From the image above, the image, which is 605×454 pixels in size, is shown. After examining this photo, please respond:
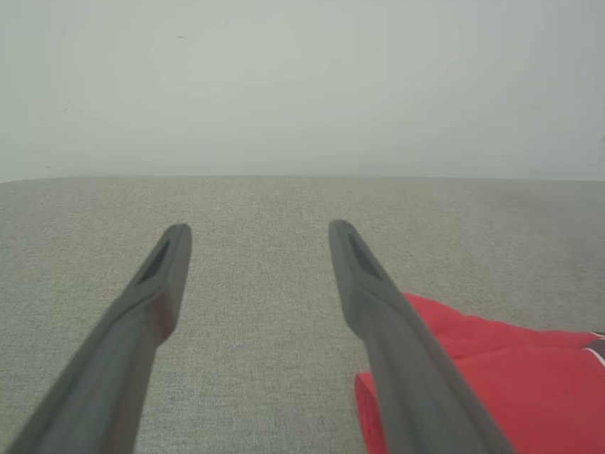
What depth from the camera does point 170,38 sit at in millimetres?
541

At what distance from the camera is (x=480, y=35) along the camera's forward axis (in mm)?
600

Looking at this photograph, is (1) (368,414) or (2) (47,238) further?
(2) (47,238)

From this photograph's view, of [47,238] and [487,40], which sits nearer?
[47,238]

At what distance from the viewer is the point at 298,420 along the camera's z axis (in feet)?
0.70

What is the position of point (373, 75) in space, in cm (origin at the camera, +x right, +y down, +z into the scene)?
(12.3, -26.8, 61.7)

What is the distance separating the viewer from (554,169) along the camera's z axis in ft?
2.53

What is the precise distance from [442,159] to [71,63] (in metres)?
0.71

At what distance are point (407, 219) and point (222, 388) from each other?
0.27 m

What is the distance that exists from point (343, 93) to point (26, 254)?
533mm

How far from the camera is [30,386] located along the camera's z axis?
211 millimetres

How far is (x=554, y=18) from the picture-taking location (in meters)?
0.60

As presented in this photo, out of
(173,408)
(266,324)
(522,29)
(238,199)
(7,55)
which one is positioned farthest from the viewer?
(522,29)

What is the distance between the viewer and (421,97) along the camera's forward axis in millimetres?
649

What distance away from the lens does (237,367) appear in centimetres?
23.7

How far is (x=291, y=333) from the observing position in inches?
10.37

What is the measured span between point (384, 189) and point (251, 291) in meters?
0.26

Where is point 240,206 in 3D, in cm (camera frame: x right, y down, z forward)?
(-7.4, -2.5, 41.0)

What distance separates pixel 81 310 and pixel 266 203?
223 mm

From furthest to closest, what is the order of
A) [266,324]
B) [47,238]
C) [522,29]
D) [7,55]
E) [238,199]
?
[522,29] → [7,55] → [238,199] → [47,238] → [266,324]

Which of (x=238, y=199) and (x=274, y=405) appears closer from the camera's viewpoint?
(x=274, y=405)

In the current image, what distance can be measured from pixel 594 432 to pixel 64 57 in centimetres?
75.6

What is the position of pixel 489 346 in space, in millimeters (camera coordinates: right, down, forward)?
(124, 80, 247)
